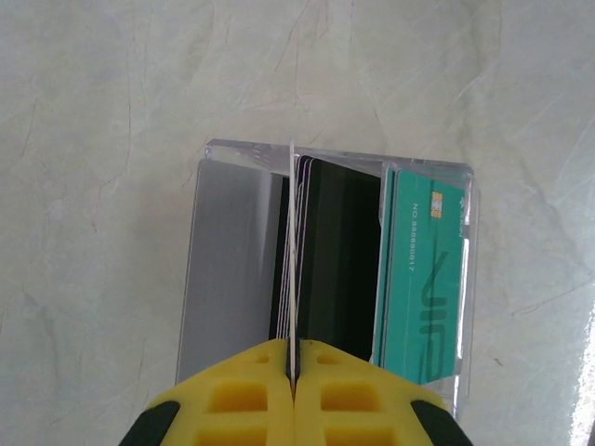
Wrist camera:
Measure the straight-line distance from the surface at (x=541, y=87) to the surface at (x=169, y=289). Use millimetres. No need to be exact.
219 mm.
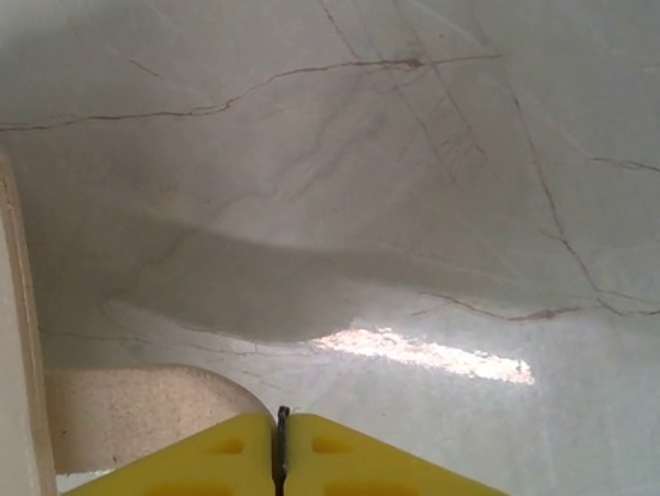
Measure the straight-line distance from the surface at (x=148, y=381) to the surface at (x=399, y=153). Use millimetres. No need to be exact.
64 mm.
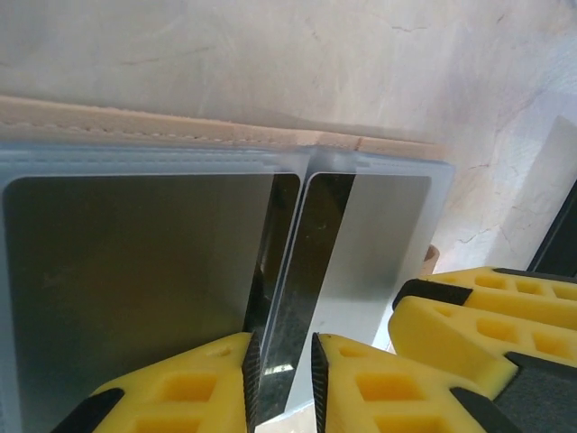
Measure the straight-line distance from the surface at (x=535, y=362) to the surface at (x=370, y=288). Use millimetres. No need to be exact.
50 mm.
